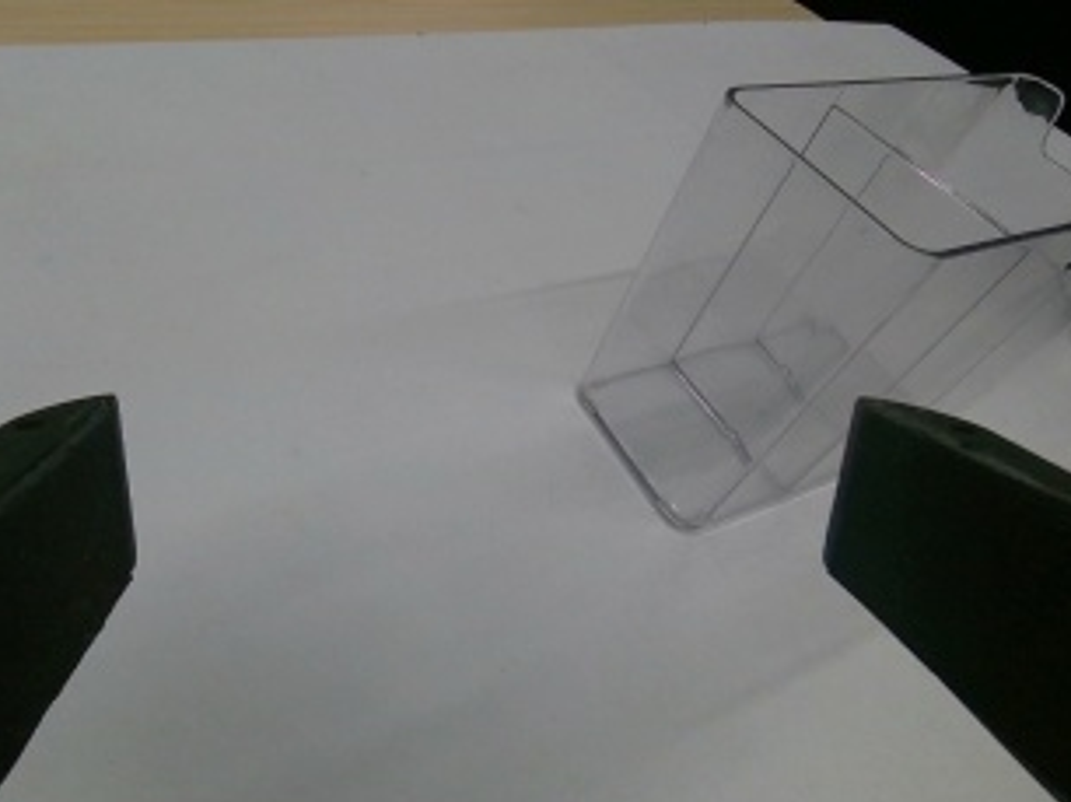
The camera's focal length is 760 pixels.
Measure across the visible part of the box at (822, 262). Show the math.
Actual size ≈ 16.4 cm
Edges: (595, 427), (1058, 93)
Size in pixels = √((1058 - 595)² + (427 - 93)²) = 571 px
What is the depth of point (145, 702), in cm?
16.0
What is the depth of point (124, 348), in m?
0.22
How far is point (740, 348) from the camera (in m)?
0.19
